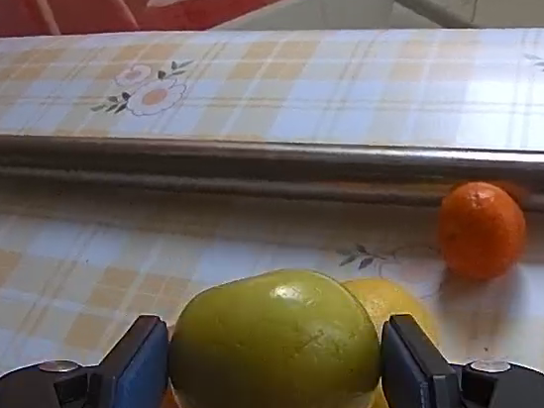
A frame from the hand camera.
A point further along the ray from the small orange at (x=483, y=221) past the green apple lies on which side of the green apple, right or left? -> Left.
If you rotated this photo by 180 degrees, would the small orange at (x=483, y=221) be the higher of the two, compared with the green apple? -> No.
In a copy of this image mirrored left-to-right, is the small orange at (x=483, y=221) to the left or right of the green apple? -> Left.
If detections are sorted by top-left-origin y in descending order, which comes first, the small orange at (x=483, y=221) or the green apple? -> The green apple.
